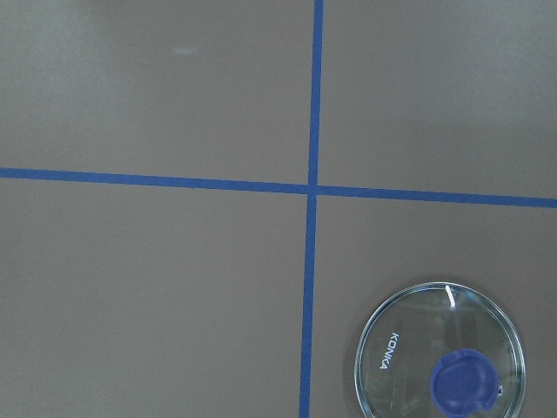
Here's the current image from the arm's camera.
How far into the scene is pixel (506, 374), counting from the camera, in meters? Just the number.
0.411
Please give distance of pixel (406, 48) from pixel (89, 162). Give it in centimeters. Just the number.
36.1
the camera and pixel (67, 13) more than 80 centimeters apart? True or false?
False.
